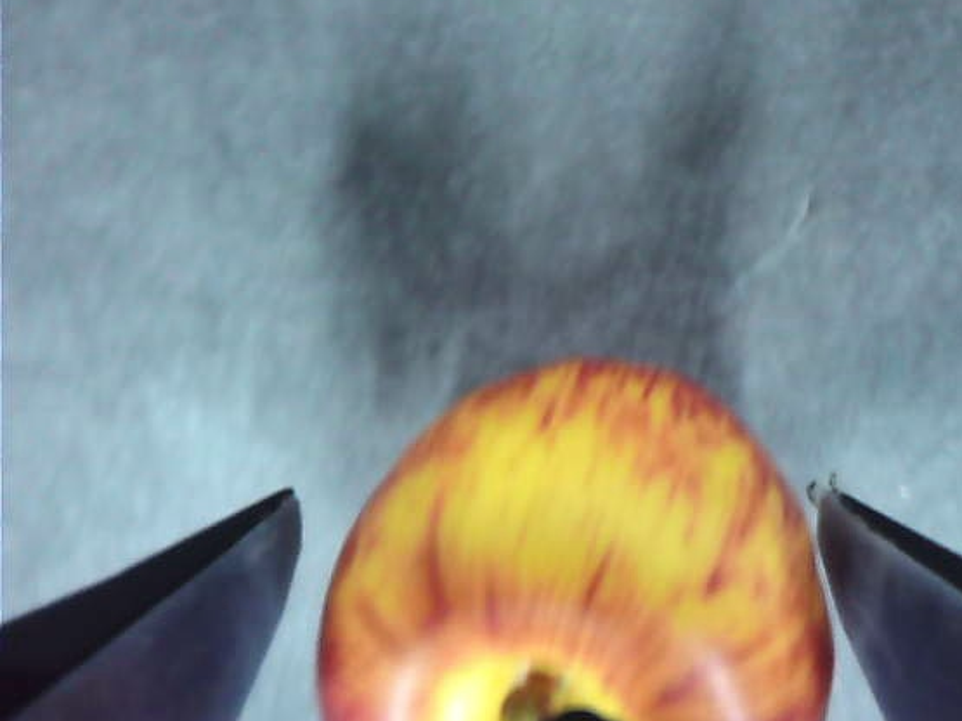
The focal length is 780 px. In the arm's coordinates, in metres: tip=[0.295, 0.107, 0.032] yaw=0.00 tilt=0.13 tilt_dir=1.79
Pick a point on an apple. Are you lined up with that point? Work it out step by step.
Apple: pixel (572, 569)
Spot straight below the gripper: (567, 508)
Error right in the image ≈ 0.001 m
Error up in the image ≈ 0.010 m (measured in the arm's xy plane; from this camera angle, the point appears below the landing spot)
Image right, in the arm's axes = (cos(yaw), sin(yaw)) = (cos(0.00), sin(0.00)) = (1.000, 0.000)
Image up, in the arm's axes = (-sin(yaw), cos(yaw)) = (0.000, 1.000)
Move = error right × image right + error up × image up = 0.001 × (1.000, 0.000) + 0.010 × (0.000, 1.000) = (0.001, 0.010) m
New position = tip + move = (0.295, 0.107) + (0.001, 0.010) = (0.296, 0.117) m
Distance to move = √(0.001² + 0.010²) = 0.010 m
Lined up (within 0.02 m)? 0.010 < 0.02, so yes
